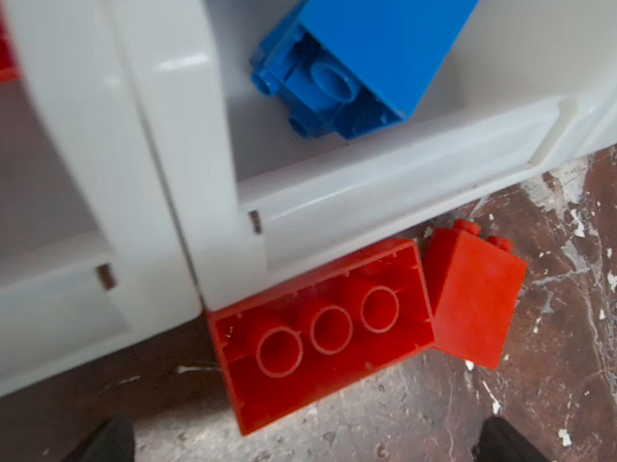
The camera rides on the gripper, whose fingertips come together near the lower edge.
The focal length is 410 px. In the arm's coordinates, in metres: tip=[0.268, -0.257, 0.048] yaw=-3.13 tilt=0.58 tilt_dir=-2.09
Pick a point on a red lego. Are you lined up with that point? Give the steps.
Red lego: pixel (316, 333)
Where the gripper would land: (281, 412)
Error right in the picture ~ 0.011 m
Error up in the picture ~ 0.018 m
Picture right, in the arm's axes = (cos(yaw), sin(yaw)) = (cos(-3.13), sin(-3.13)) = (-1.000, -0.012)
Picture up, in the arm's axes = (-sin(yaw), cos(yaw)) = (0.012, -1.000)
Move = error right * picture right + error up * picture up = 0.011 * (-1.000, -0.012) + 0.018 * (0.012, -1.000) = (-0.011, -0.018) m
New position = tip + move = (0.268, -0.257) + (-0.011, -0.018) = (0.257, -0.275) m
Distance to move = sqrt((-0.011)**2 + (-0.018)**2) = 0.021 m
Lined up (within 0.02 m)? 0.021 >= 0.02, so no
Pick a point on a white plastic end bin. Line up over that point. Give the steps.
White plastic end bin: pixel (6, 310)
Where the gripper would land: (281, 412)
Error right in the picture ~ -0.058 m
Error up in the picture ~ 0.034 m
Picture right, in the arm's axes = (cos(yaw), sin(yaw)) = (cos(-3.13), sin(-3.13)) = (-1.000, -0.012)
Picture up, in the arm's axes = (-sin(yaw), cos(yaw)) = (0.012, -1.000)
Move = error right * picture right + error up * picture up = -0.058 * (-1.000, -0.012) + 0.034 * (0.012, -1.000) = (0.058, -0.033) m
New position = tip + move = (0.268, -0.257) + (0.058, -0.033) = (0.326, -0.290) m
Distance to move = sqrt(0.058**2 + (-0.033)**2) = 0.067 m
Lined up before moving (within 0.02 m)? 0.067 >= 0.02, so no
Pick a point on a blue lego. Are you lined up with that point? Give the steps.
Blue lego: pixel (348, 59)
Where the gripper would land: (281, 412)
Error right in the picture ~ 0.006 m
Error up in the picture ~ 0.081 m
Picture right, in the arm's axes = (cos(yaw), sin(yaw)) = (cos(-3.13), sin(-3.13)) = (-1.000, -0.012)
Picture up, in the arm's axes = (-sin(yaw), cos(yaw)) = (0.012, -1.000)
Move = error right * picture right + error up * picture up = 0.006 * (-1.000, -0.012) + 0.081 * (0.012, -1.000) = (-0.005, -0.081) m
New position = tip + move = (0.268, -0.257) + (-0.005, -0.081) = (0.263, -0.338) m
Distance to move = sqrt((-0.005)**2 + (-0.081)**2) = 0.081 m
Lined up (within 0.02 m)? 0.081 >= 0.02, so no
